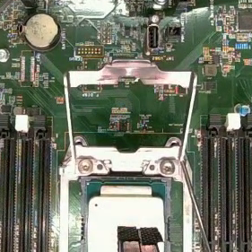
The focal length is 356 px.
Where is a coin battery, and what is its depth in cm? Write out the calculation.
Location: (40, 32)
Opposite edges: (23, 32), (59, 32)
Size in the image = 59 − 23 = 36 px
Real size ≈ 2.1 cm
Distance = focal length × real size / size in the image = 356 × 2.1 / 36 = 20.8 cm
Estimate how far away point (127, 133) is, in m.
0.208
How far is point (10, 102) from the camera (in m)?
0.210
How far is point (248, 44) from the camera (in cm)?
21.1
